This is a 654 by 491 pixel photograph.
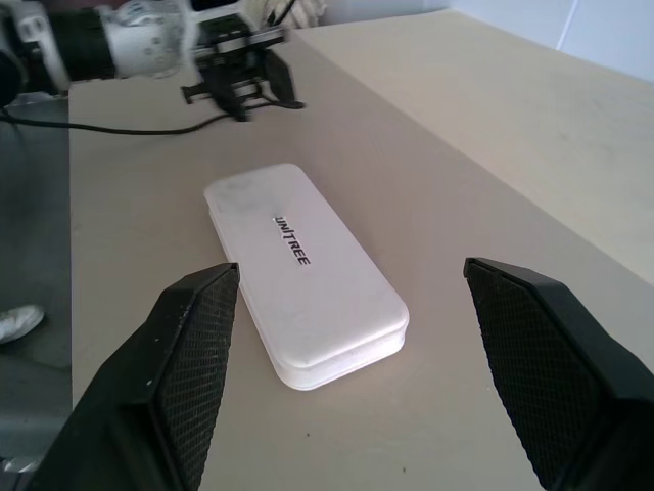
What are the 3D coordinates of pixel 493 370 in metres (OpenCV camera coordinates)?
(0.038, 0.028, 0.089)

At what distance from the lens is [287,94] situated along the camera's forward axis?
1.086ft

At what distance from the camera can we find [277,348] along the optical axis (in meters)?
0.24

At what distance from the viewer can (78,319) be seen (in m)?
0.28

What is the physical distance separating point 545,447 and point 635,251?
34.3 cm

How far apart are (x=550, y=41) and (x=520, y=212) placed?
0.52 meters

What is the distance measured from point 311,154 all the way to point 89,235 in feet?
0.74

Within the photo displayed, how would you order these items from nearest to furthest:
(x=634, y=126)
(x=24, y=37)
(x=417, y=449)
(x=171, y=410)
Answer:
(x=171, y=410) < (x=417, y=449) < (x=24, y=37) < (x=634, y=126)

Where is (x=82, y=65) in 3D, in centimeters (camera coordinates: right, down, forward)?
(-20.0, -14.7, 32.6)

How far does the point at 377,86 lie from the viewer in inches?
22.19

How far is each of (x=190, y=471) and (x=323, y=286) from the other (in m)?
0.21

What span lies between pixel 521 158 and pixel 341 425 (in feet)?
1.16

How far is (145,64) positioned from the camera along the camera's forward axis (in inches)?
13.52

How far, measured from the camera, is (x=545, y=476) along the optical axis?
0.07 meters

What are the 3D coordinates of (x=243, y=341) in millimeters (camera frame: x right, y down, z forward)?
(-55, 66, 271)

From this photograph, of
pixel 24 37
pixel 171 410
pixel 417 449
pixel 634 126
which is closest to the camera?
pixel 171 410

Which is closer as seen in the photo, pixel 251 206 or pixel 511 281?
pixel 511 281

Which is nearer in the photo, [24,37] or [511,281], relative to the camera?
[511,281]

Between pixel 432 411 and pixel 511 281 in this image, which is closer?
pixel 511 281

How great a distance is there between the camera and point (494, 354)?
88 millimetres

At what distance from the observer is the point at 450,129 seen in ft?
1.58

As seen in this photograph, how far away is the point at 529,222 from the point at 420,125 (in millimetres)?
191

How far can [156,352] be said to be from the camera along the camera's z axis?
6.3 cm
